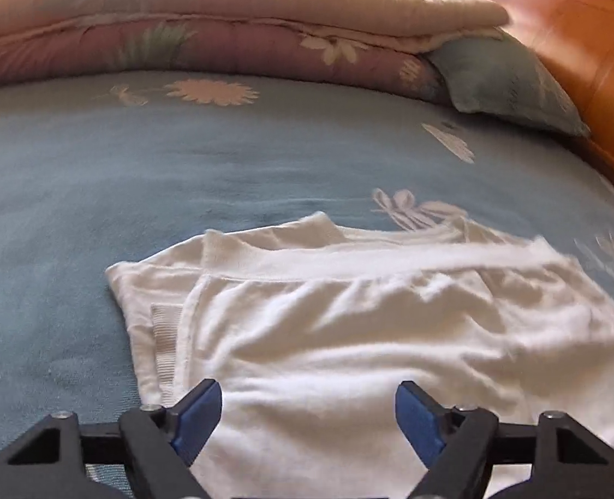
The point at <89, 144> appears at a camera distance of 0.410 m.
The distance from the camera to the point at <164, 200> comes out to 0.346 m.
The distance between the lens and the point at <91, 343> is 0.216 m.
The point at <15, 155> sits 0.369 m from the camera.
